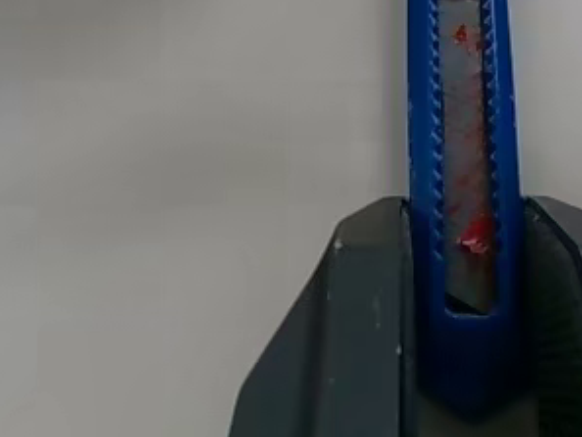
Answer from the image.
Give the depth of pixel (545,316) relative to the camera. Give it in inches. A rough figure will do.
3 in
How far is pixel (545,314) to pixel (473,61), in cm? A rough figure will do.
4 cm
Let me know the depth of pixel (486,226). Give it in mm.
93 mm
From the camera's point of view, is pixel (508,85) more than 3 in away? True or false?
True
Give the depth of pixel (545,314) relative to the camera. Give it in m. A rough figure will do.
0.08 m
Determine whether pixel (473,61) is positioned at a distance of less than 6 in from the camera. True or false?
True
